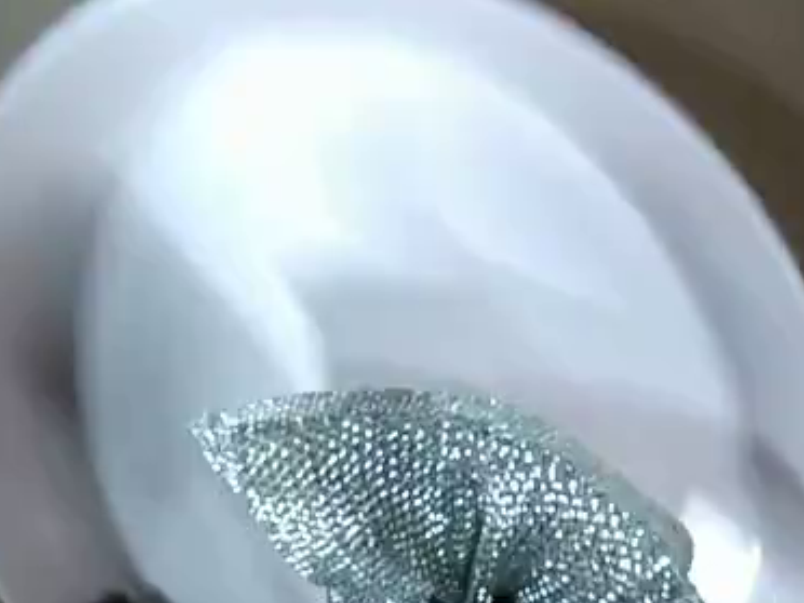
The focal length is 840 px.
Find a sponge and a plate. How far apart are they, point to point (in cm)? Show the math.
Sponge: pixel (448, 502), depth ≈ 14.4 cm
Plate: pixel (394, 256), depth ≈ 15.2 cm
Offset in the image plane ≈ 4.4 cm
Depth offset = 15.2 − 14.4 = 0.8 cm
Straight-line distance = √(offset in the image plane² + depth offset²) = √(4.4² + 0.8²) = 4.5 cm
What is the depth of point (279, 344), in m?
0.164
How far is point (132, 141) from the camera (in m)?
0.154
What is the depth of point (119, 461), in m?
0.178
